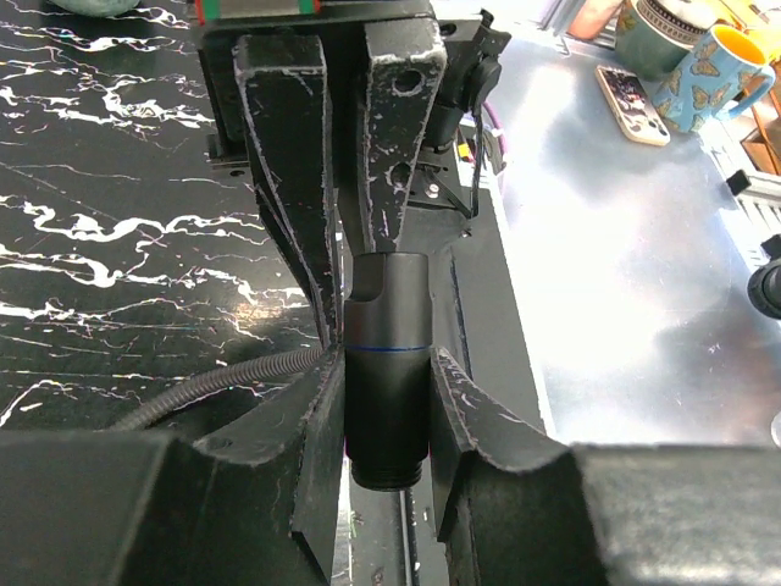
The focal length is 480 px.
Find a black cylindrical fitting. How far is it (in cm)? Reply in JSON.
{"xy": [388, 330], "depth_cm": 12.5}
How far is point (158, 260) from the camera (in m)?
0.36
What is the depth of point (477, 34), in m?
0.38
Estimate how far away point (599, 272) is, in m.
0.50
